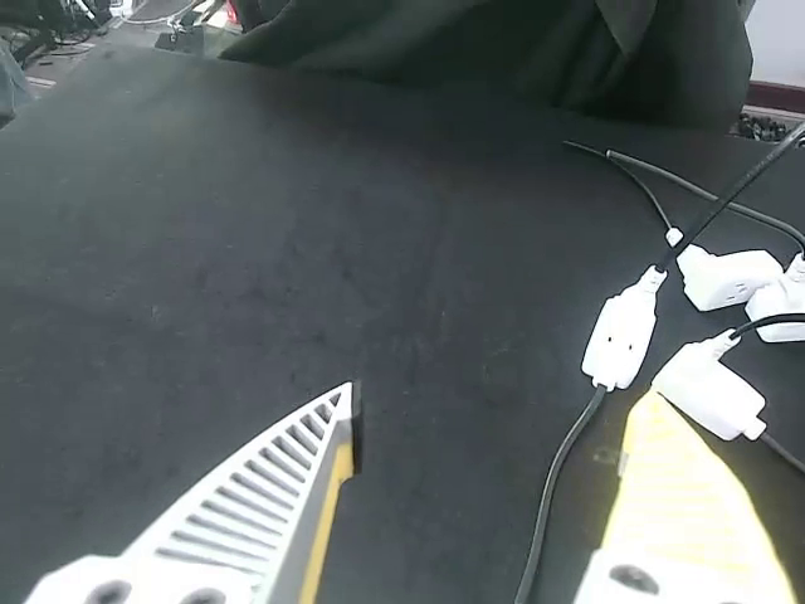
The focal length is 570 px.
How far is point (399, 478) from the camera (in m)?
0.29
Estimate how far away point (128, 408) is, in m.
0.31
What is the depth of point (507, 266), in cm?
36.0
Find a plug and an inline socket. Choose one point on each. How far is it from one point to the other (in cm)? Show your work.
Plug: pixel (711, 391), depth ≈ 29.7 cm
Inline socket: pixel (619, 344), depth ≈ 30.7 cm
Gap in the image plane ≈ 4.9 cm
Depth gap = 30.7 - 29.7 = 1.0 cm
Distance = √(gap in the image plane² + depth gap²) = √(4.9² + 1.0²) = 5.0 cm
